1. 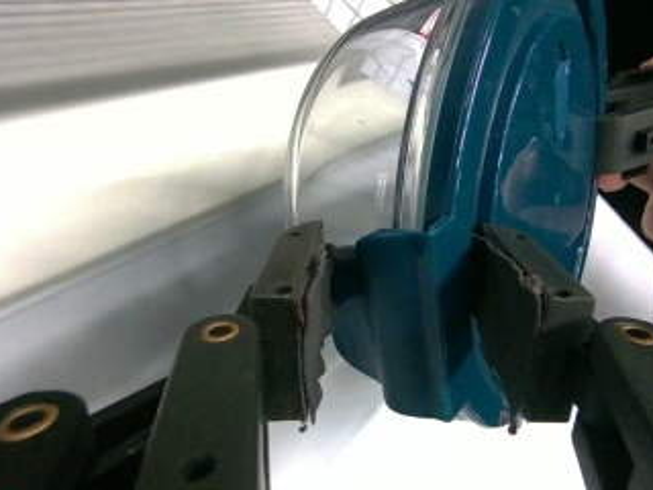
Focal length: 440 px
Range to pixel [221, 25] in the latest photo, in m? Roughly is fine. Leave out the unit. 0.30
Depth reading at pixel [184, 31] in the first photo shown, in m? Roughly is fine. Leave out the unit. 0.28
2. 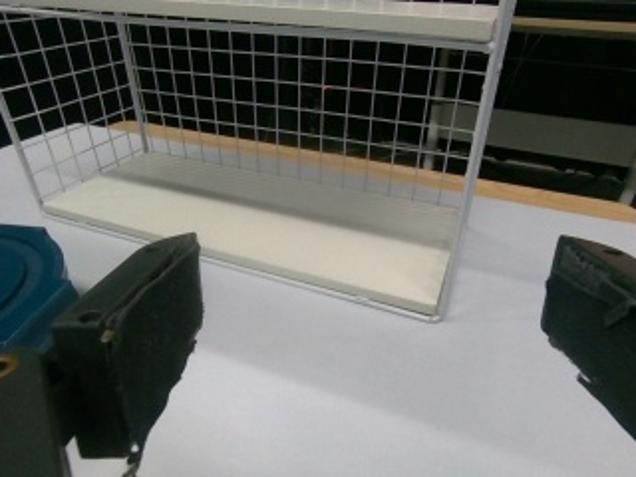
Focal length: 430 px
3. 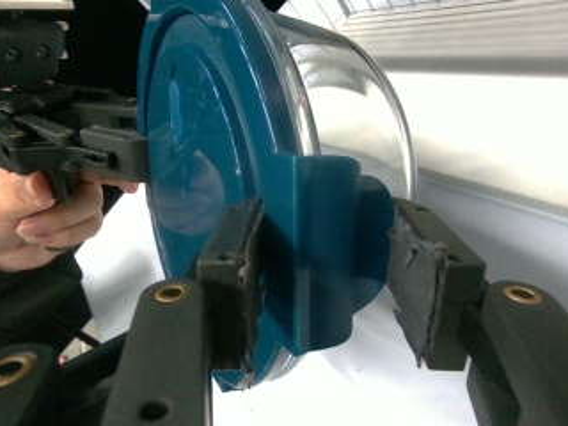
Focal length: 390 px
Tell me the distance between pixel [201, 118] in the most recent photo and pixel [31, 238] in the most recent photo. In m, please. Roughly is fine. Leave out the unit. 0.19
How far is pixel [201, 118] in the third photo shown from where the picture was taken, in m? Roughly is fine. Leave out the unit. 0.13
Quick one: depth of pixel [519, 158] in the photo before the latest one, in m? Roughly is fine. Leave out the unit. 1.78
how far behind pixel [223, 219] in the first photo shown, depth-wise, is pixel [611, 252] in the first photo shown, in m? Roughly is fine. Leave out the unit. 0.18
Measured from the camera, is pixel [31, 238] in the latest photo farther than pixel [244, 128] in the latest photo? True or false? True.
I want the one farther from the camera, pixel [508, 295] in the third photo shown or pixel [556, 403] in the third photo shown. pixel [508, 295] in the third photo shown
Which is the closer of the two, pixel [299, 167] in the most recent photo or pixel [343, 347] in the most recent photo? pixel [299, 167] in the most recent photo
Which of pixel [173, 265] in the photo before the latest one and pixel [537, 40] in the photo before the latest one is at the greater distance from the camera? pixel [537, 40] in the photo before the latest one
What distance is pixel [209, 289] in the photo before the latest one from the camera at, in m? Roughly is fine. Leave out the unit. 0.35
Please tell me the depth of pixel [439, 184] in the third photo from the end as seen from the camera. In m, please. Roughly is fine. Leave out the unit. 0.09
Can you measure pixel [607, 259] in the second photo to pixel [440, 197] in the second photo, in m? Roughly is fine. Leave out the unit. 0.40
